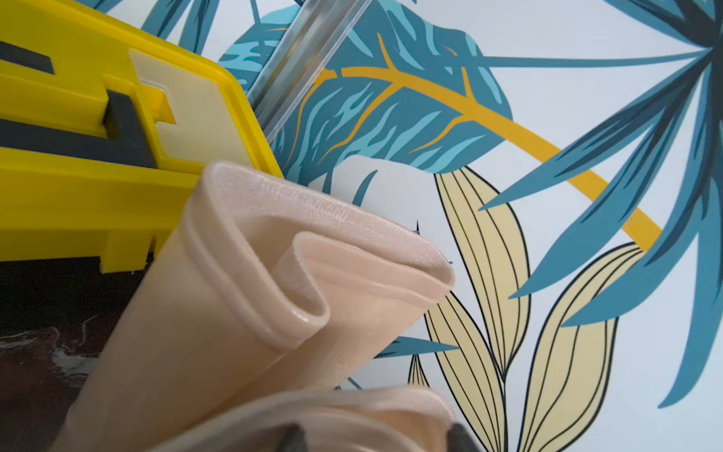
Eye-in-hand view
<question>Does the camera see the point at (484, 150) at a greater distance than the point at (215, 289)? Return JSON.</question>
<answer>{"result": true}</answer>
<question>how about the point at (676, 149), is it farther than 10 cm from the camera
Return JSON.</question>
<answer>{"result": true}</answer>
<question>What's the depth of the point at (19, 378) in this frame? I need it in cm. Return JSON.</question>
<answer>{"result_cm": 25.1}</answer>
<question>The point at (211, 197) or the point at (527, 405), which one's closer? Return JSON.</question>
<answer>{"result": "point at (211, 197)"}</answer>
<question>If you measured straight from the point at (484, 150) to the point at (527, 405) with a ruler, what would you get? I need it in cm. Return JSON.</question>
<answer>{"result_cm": 20.2}</answer>
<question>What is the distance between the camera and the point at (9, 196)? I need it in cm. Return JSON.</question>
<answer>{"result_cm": 16.4}</answer>
